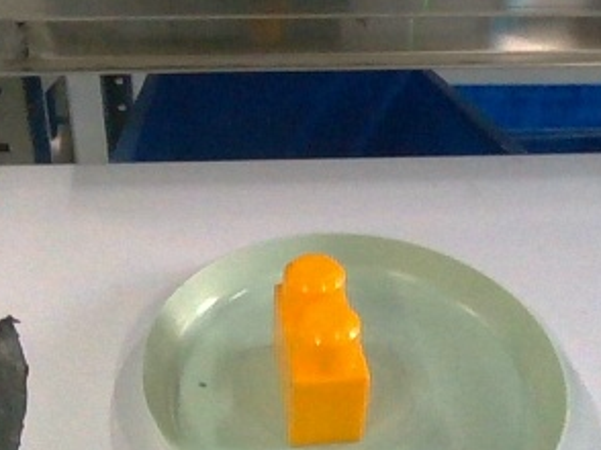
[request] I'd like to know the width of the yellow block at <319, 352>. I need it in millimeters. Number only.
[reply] 36
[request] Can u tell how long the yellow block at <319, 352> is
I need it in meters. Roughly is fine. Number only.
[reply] 0.08
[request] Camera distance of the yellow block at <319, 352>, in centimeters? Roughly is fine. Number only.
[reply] 32
